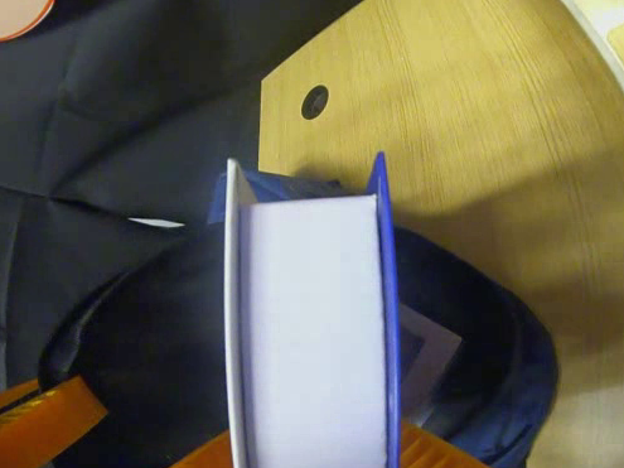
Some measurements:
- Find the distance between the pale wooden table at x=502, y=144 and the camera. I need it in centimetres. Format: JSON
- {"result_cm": 31.5}
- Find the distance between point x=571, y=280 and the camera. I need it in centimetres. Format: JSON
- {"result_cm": 25.8}
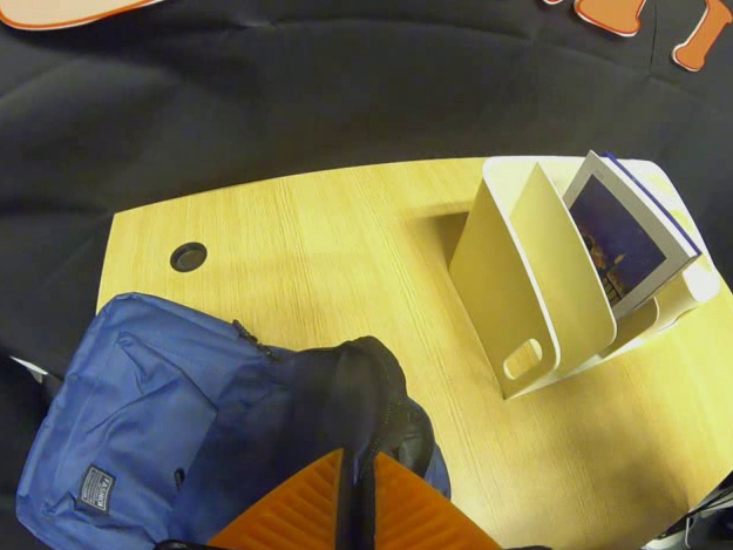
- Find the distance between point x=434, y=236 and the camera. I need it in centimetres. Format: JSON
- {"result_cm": 57.2}
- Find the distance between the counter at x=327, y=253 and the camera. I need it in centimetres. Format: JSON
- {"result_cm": 54.0}
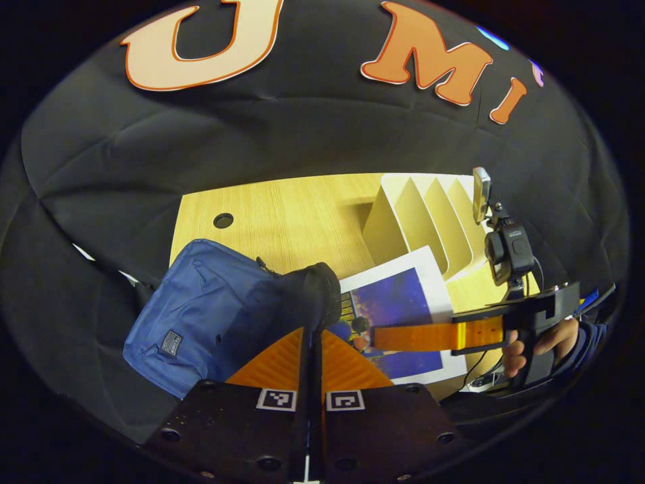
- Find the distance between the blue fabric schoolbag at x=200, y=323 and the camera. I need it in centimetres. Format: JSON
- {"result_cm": 29.3}
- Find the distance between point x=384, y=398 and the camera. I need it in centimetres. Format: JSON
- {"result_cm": 6.0}
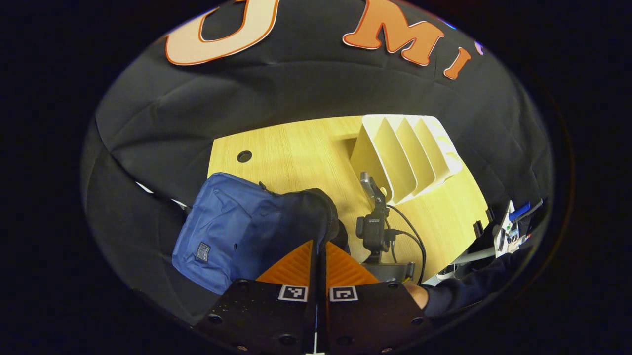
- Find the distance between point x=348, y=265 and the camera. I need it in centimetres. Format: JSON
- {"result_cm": 9.7}
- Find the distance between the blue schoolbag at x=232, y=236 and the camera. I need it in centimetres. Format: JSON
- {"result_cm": 29.9}
